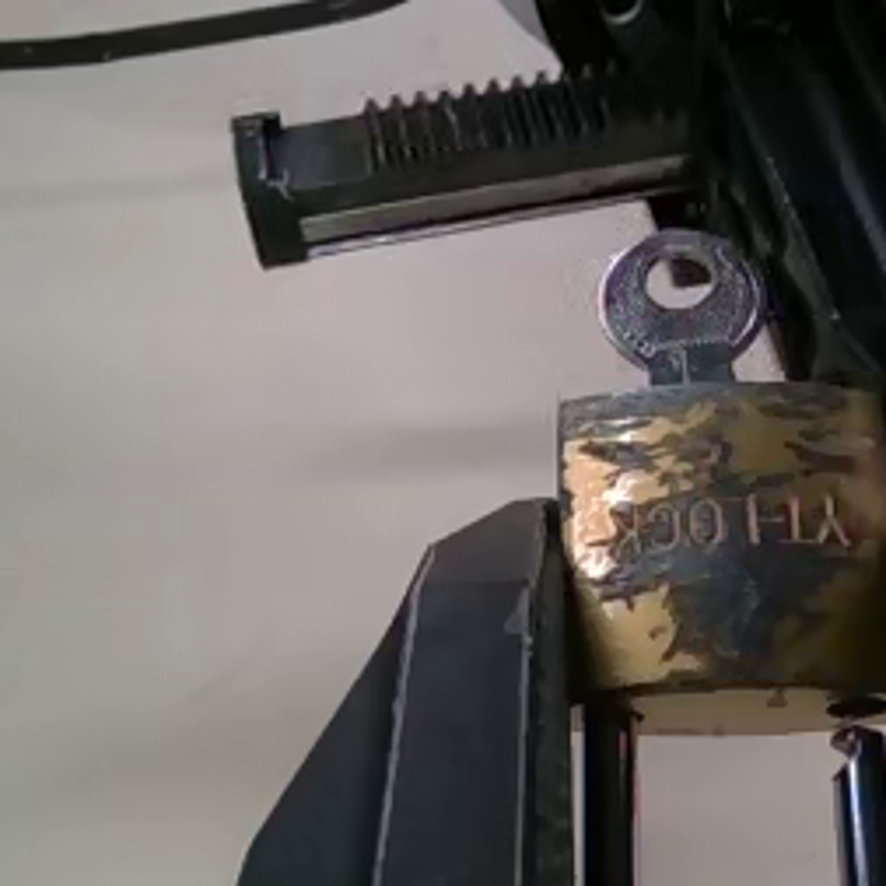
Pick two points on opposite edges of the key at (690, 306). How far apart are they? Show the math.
Real size ≈ 1.3 cm
Endpoints: (600, 306), (765, 306)
Apparent size = 765 - 600 = 165 px
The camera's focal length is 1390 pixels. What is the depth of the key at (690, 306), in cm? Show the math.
Distance = focal length * real size / apparent size = 1390 * 1.3 / 165 = 11.0 cm
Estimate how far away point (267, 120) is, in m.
0.13
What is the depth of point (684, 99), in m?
0.13
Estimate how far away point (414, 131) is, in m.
0.13
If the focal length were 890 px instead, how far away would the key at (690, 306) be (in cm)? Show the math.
Distance = focal length * real size / apparent size = 890 * 1.3 / 165 = 7.0 cm
